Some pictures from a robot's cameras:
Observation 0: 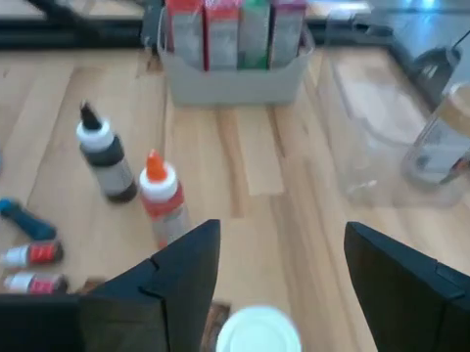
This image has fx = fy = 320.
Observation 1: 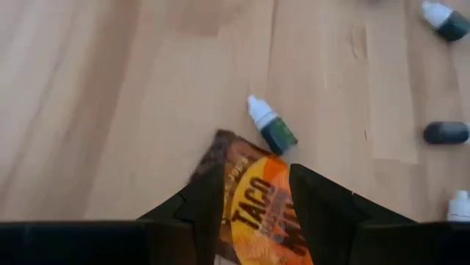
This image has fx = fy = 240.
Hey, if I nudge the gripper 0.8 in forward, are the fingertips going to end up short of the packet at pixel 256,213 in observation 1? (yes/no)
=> yes
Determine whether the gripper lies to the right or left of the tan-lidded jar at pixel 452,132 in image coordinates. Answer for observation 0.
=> left
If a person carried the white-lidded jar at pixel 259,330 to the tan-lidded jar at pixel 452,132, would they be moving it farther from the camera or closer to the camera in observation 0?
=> farther
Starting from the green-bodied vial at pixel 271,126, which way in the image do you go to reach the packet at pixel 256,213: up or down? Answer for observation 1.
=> down
